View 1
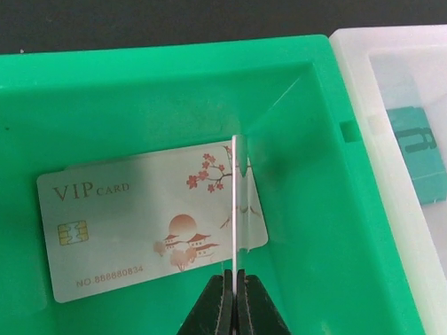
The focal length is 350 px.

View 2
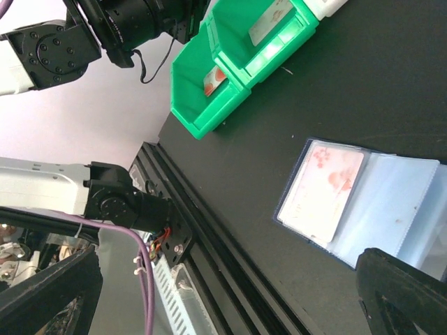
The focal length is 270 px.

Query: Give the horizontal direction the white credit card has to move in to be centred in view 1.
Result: Right.
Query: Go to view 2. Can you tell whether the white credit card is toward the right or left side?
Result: Right.
